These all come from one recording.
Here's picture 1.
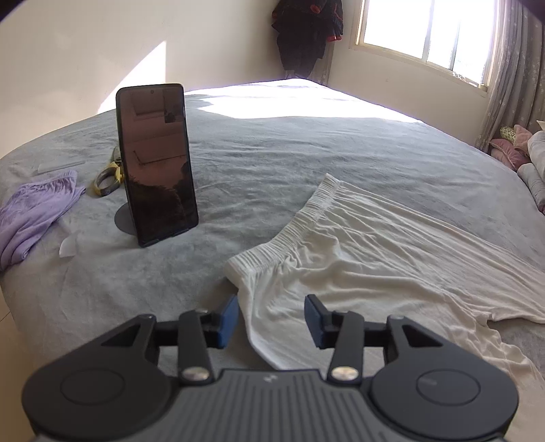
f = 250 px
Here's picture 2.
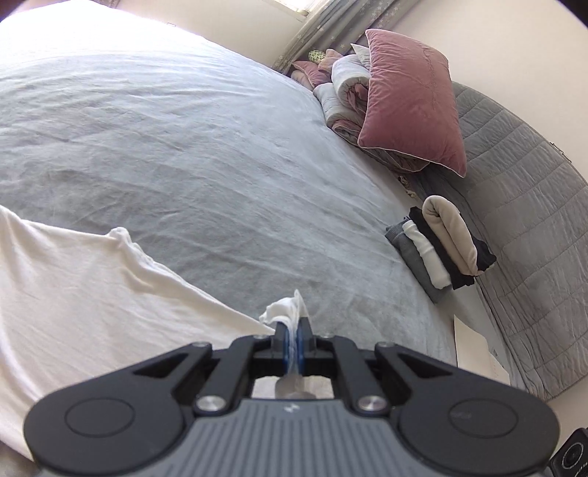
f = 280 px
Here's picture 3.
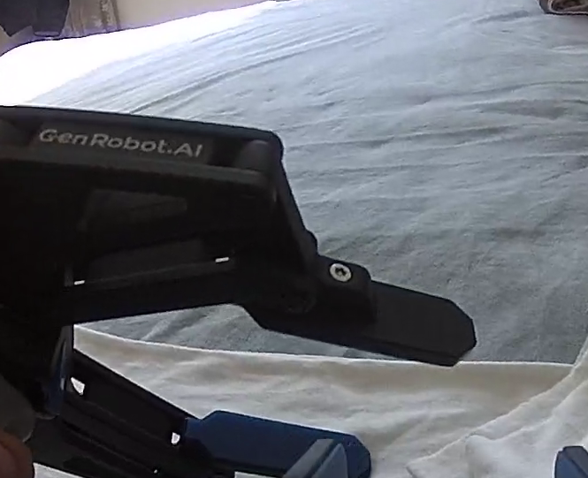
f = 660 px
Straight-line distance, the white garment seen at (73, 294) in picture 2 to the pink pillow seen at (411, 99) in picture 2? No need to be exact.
39 in

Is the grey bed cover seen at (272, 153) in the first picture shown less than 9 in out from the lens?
No

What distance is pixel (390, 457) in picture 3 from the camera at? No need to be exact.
8 in

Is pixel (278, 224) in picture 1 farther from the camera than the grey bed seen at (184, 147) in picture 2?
No

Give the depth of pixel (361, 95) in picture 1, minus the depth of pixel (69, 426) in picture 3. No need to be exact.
76 in

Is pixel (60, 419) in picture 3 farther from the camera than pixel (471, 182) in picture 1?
No

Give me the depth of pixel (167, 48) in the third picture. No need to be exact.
49 in

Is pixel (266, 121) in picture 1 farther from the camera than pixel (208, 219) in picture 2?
Yes

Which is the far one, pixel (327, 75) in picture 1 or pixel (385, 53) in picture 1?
Pixel (327, 75) in picture 1

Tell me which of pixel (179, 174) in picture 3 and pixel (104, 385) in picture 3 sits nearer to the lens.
Pixel (179, 174) in picture 3

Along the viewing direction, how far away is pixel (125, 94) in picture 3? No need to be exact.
36 in

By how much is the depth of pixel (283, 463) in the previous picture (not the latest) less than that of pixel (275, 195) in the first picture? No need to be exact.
11 in

